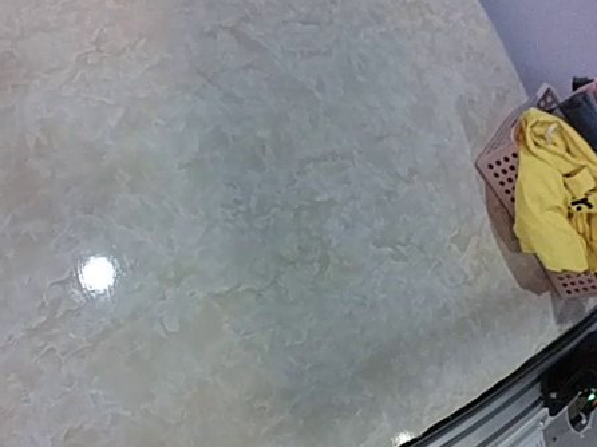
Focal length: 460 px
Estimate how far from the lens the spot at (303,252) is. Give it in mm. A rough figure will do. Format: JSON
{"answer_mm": 456}

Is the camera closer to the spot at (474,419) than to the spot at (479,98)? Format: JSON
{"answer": true}

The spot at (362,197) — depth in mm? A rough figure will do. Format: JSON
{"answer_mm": 509}

